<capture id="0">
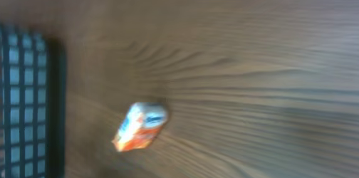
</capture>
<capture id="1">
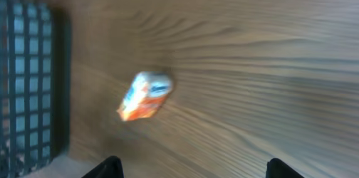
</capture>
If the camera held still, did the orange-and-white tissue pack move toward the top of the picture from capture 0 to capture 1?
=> yes
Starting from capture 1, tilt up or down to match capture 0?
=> up
